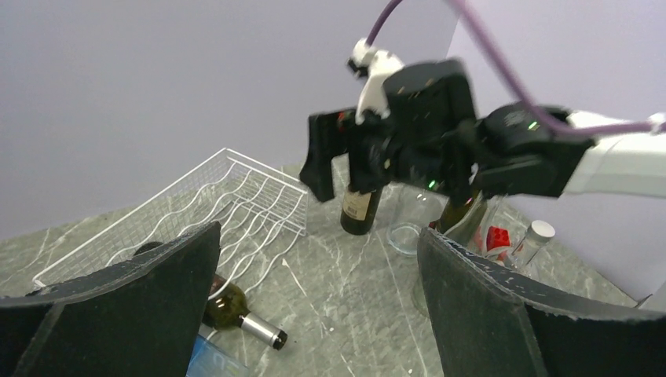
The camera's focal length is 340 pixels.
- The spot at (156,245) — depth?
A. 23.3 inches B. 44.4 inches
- A
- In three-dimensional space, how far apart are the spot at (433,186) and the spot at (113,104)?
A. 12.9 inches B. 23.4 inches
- B
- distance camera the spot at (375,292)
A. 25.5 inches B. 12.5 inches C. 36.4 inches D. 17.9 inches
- A
